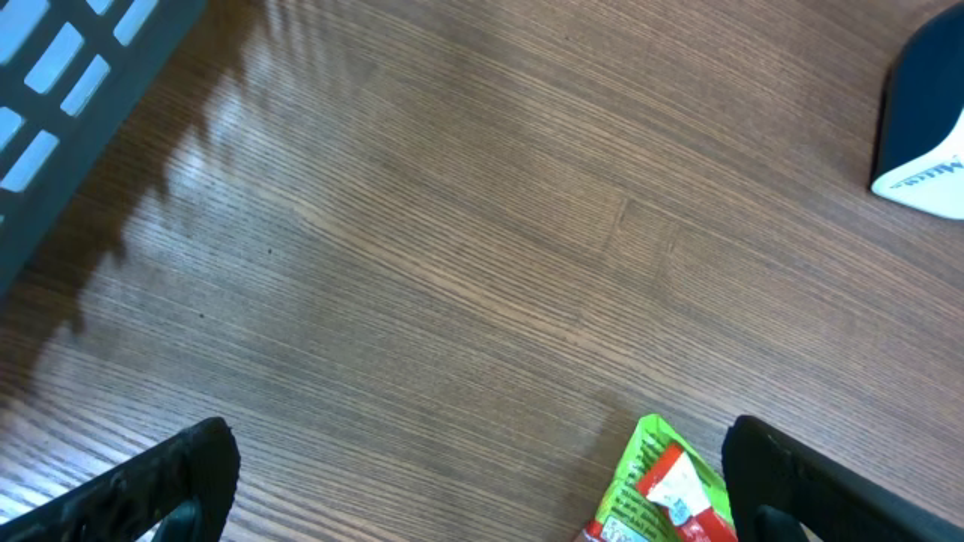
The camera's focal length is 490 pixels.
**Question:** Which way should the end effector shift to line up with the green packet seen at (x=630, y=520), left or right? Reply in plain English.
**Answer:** In the photo, the green packet seen at (x=630, y=520) is found to the right of the gripper.

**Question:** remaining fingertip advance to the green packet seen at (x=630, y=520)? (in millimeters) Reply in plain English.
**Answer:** Projected onto the approach axis, the distance from the fingertips to the green packet seen at (x=630, y=520) comes to 95 mm.

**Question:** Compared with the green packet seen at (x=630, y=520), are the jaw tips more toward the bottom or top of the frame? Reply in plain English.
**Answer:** The jaw tips are nearer the top of the frame than the green packet seen at (x=630, y=520).

